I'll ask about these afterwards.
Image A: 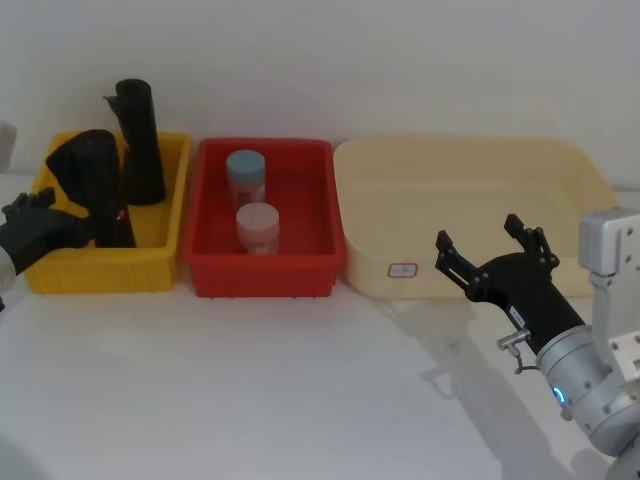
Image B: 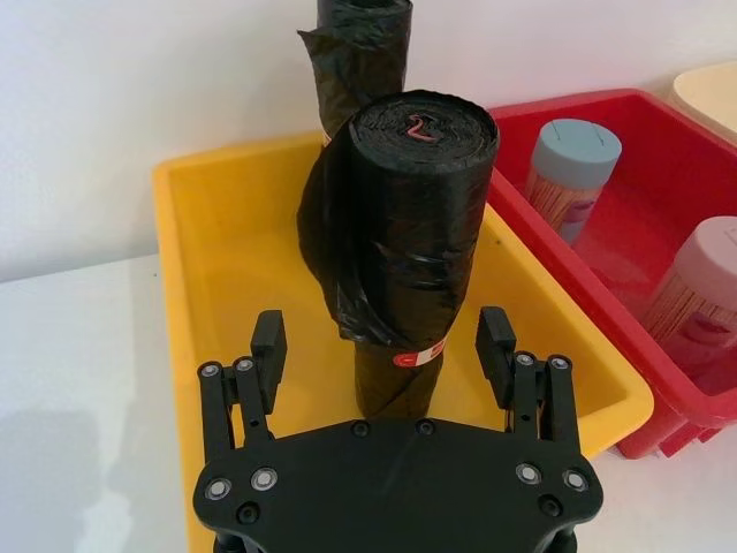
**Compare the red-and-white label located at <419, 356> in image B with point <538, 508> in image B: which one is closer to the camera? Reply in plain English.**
Point <538, 508> in image B, by the look of it.

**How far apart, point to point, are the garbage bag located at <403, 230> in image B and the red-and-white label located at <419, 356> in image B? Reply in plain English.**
Just about 6.5 cm.

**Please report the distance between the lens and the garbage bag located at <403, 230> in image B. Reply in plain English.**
Approximately 13.0 cm.

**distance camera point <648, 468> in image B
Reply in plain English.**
Roughly 22.2 cm.

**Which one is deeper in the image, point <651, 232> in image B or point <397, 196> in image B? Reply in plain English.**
point <651, 232> in image B

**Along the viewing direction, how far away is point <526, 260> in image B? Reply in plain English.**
22.4 cm, roughly.

